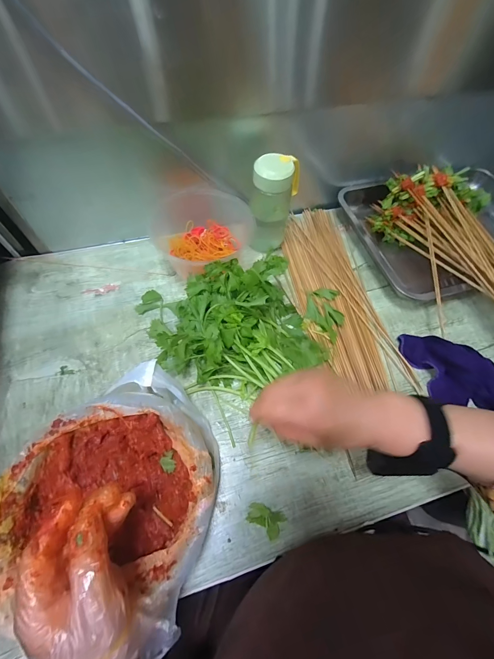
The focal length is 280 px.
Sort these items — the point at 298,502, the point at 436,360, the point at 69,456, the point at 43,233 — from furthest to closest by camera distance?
the point at 43,233 > the point at 436,360 > the point at 298,502 > the point at 69,456

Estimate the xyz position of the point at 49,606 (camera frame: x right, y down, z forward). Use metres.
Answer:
(-0.143, 0.201, 0.206)

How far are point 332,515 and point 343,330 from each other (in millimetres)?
268

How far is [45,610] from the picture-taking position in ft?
0.668

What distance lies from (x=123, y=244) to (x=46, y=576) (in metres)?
0.491

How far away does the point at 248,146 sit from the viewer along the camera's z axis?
52.3 cm

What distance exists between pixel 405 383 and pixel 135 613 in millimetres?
431

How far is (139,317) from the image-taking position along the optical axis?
473 mm

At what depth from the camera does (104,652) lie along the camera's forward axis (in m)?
0.203

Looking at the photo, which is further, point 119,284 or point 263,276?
point 119,284

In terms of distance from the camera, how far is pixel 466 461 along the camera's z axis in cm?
27.2

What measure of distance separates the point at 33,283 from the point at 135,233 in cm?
20.0

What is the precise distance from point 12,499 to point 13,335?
10.03 inches

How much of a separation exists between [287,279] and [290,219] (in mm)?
153

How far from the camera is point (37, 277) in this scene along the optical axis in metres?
0.499

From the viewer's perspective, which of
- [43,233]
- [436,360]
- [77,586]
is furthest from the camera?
[43,233]

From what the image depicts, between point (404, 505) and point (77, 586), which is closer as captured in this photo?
point (77, 586)

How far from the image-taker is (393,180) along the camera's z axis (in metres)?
0.578

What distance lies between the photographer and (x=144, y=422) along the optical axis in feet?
1.097

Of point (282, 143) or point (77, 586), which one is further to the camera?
point (282, 143)

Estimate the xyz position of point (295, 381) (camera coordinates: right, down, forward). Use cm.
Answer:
(4.9, 5.2, 28.4)

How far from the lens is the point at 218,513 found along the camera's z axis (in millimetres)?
352

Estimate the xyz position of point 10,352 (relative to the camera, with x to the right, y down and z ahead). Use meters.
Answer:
(-0.360, 0.036, 0.431)
